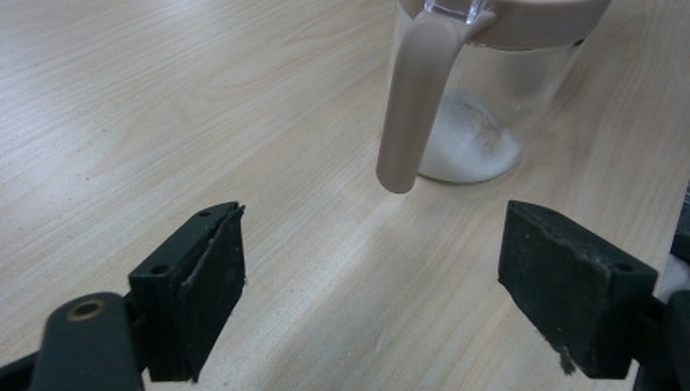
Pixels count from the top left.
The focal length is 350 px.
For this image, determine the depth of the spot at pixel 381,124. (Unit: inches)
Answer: 8.3 inches
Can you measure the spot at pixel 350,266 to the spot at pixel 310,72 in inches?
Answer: 5.8 inches
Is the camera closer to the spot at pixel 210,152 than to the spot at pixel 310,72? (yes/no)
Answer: yes
